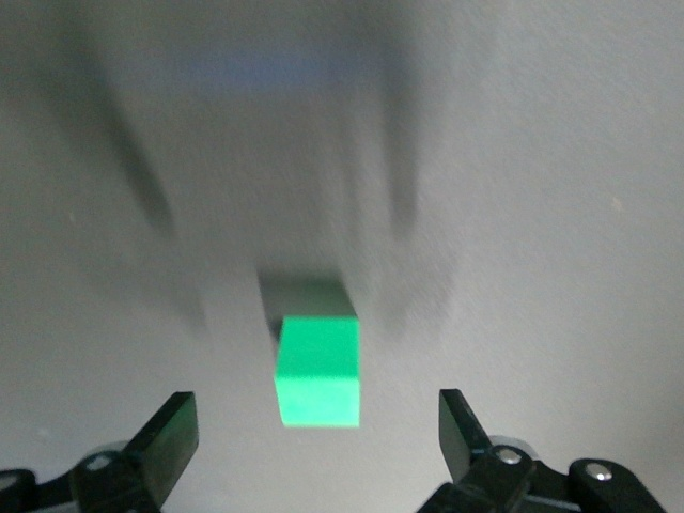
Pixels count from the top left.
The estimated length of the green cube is 47 mm.
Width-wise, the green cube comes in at 33 mm.
